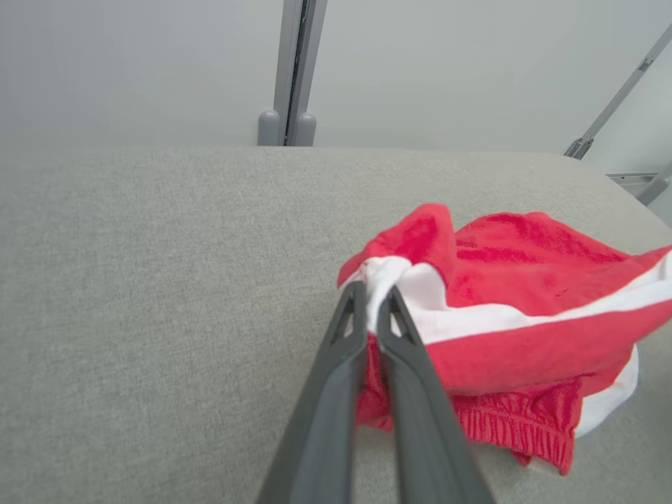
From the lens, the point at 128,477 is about 15.6 cm away.
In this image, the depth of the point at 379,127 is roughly 75.9 cm.
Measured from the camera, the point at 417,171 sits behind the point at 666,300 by 24.8 cm.
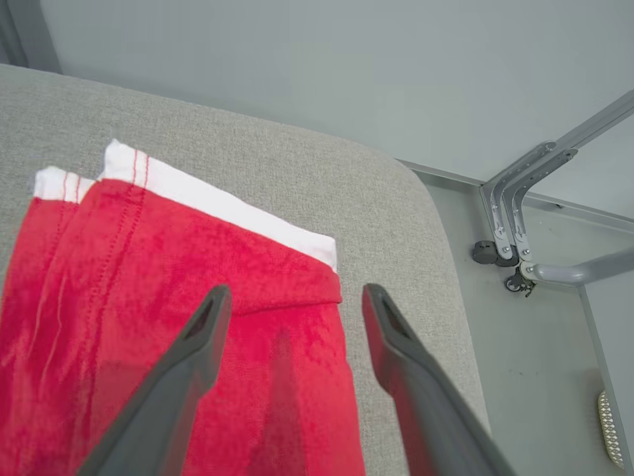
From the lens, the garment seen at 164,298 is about 16.0 cm away.
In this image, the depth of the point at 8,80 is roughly 18.8 cm.
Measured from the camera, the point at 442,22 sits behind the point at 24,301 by 37.3 cm.
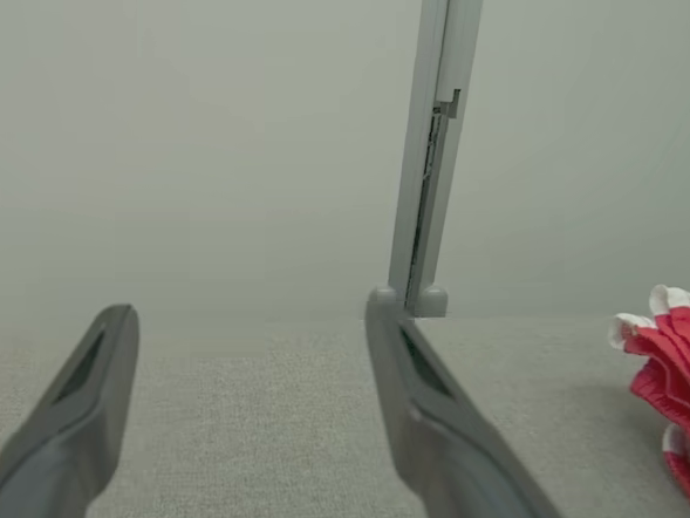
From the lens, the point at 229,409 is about 32.8 cm away.
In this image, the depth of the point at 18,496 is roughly 6.3 cm.
